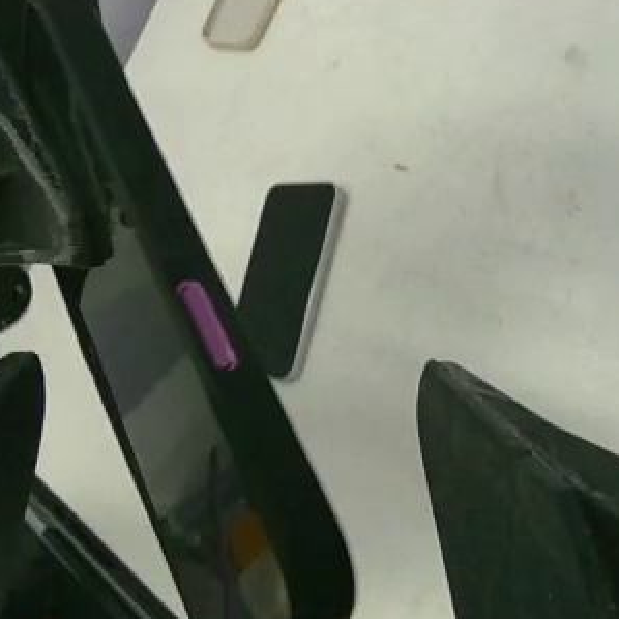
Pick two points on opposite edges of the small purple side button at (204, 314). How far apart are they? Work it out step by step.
True span: about 1.8 cm
Endpoints: (186, 279), (232, 370)
Span in pixels = sqrt((232 - 186)^2 + (370 - 279)^2) = 102 px
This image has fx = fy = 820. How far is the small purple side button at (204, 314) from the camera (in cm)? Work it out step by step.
Depth = focal length * true span / span in pixels = 820 * 1.8 / 102 = 14.5 cm
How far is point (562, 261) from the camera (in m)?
0.454
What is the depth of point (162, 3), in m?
0.829
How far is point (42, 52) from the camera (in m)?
0.180
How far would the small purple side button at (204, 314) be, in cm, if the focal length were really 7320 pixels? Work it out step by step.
Depth = focal length * true span / span in pixels = 7320 * 1.8 / 102 = 129.2 cm
